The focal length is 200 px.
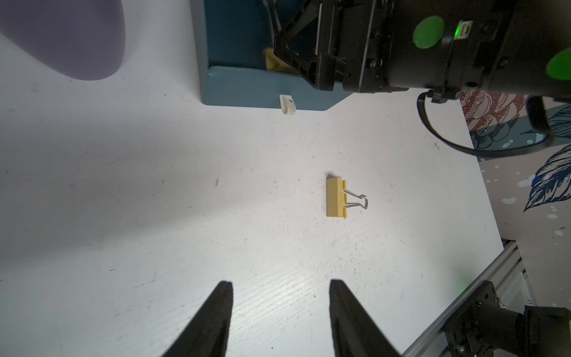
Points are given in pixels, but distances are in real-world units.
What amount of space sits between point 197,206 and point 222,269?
6.6 cm

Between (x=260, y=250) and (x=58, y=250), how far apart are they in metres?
0.170

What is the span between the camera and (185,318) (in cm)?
18.8

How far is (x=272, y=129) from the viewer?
0.265m

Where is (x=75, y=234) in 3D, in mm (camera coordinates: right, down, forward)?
(-170, 46, 164)

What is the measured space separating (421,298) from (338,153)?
0.275 m

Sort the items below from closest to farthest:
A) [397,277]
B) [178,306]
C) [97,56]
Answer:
[97,56] < [178,306] < [397,277]

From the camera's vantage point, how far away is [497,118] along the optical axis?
1.788 ft

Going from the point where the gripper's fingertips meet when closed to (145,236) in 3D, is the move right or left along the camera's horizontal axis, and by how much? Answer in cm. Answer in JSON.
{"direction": "left", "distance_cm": 12.6}

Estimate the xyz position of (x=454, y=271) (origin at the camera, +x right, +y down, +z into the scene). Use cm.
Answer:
(34.3, 18.1, 39.8)

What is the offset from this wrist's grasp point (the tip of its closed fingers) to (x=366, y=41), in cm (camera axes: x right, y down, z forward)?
(4.8, -12.2, 2.0)

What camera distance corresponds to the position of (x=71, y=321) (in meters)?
0.154

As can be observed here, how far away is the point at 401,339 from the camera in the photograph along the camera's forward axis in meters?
0.304

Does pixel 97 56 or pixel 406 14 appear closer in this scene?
pixel 406 14

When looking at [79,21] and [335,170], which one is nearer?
[79,21]

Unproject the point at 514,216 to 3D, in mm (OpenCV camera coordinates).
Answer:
(640, 108, 551)

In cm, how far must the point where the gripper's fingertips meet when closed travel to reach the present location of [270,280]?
14.9

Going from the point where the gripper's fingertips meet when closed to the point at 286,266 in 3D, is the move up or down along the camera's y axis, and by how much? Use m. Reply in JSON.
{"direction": "down", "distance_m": 0.052}

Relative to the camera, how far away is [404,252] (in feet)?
1.118

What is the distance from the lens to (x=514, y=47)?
82mm

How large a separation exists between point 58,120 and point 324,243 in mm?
297

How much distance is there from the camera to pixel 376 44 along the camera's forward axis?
11.4 cm

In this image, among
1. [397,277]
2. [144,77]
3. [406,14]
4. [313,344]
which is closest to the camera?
[406,14]

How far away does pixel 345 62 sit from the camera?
0.422 feet

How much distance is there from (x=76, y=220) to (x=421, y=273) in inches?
18.67

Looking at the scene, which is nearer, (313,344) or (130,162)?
(130,162)

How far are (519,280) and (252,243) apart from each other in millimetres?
732
